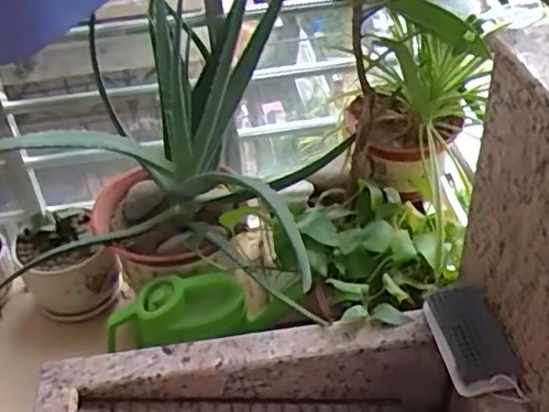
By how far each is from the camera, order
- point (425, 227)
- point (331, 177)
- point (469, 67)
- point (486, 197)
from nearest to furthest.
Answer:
point (486, 197) < point (469, 67) < point (425, 227) < point (331, 177)

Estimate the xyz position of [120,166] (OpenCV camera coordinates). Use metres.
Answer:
(-0.274, -0.070, 1.162)

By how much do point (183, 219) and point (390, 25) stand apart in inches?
17.47

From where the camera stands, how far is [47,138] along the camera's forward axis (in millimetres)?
870

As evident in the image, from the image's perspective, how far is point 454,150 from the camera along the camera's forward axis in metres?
1.032

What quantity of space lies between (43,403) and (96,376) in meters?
0.065

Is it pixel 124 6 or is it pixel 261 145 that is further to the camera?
pixel 261 145

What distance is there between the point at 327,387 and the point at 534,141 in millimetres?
401

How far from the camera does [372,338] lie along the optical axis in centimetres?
78.9

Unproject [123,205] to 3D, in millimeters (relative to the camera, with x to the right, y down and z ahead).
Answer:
(-249, -1, 1079)

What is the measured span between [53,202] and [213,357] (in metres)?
0.620

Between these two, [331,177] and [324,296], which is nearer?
[324,296]

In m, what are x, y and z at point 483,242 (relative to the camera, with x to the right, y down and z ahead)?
(0.246, 0.043, 0.774)

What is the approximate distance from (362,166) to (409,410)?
37.9cm

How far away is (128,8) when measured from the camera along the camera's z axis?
3.207 ft

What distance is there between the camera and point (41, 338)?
116.8 centimetres

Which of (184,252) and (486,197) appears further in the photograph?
(184,252)

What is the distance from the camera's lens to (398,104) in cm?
104.9

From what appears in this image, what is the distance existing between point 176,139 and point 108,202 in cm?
18.9

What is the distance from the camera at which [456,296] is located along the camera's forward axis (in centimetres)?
78.9

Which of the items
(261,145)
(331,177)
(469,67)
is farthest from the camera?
(261,145)

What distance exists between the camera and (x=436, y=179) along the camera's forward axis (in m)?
1.021

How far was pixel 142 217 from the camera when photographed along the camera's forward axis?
3.567 feet
